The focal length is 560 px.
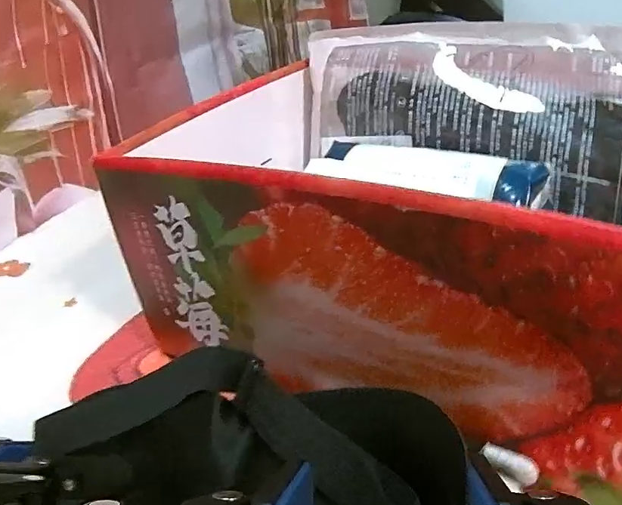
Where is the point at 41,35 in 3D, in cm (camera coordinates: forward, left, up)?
(50.6, 28.1, 23.1)

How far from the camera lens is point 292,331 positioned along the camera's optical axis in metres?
0.241

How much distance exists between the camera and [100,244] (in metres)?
0.487

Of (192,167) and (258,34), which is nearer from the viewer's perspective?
(192,167)

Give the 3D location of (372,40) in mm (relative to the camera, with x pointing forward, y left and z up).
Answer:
(368, -38, 147)

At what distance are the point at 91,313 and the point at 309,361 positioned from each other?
0.217 m

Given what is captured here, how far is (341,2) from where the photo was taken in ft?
2.800

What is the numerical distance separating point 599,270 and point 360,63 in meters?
0.268

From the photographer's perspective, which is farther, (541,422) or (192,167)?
(192,167)

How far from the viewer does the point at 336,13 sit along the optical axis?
85.1 centimetres

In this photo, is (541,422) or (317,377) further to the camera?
(317,377)

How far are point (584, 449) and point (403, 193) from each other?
11.2 cm

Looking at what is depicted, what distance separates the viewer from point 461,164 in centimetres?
29.7

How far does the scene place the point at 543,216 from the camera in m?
0.150

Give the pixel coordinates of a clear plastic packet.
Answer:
(502,112)

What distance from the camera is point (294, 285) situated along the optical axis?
0.739 feet

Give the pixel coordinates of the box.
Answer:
(450,299)

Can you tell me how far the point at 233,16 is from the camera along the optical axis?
2.307 feet

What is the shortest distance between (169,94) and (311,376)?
51.4 cm
